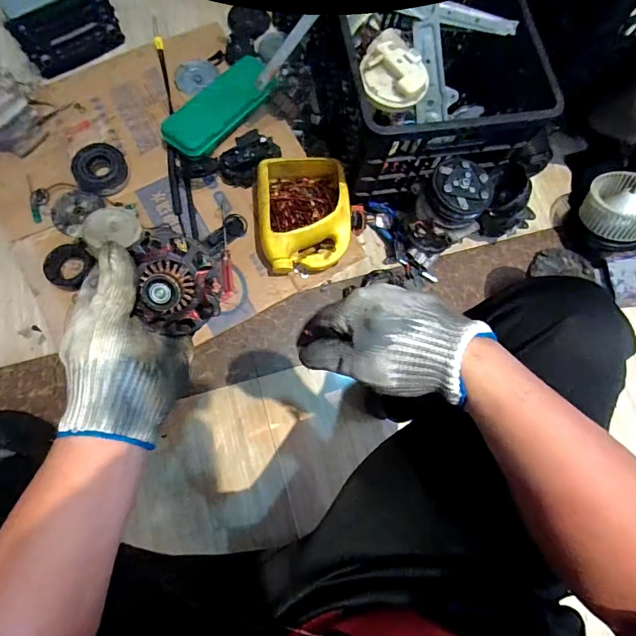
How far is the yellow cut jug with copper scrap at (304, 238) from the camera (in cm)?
82.0
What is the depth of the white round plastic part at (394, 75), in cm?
68.4
